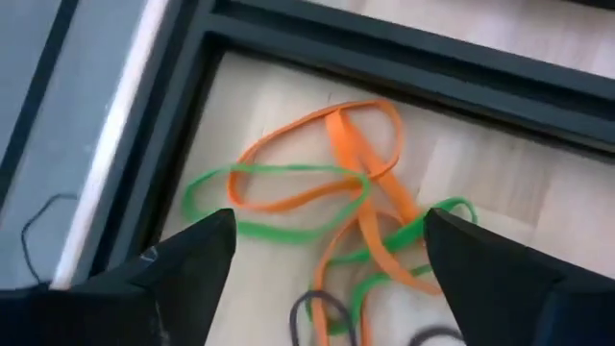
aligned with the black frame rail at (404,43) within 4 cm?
No.
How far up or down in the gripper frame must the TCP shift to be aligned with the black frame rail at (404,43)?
Up: 5.9 cm.
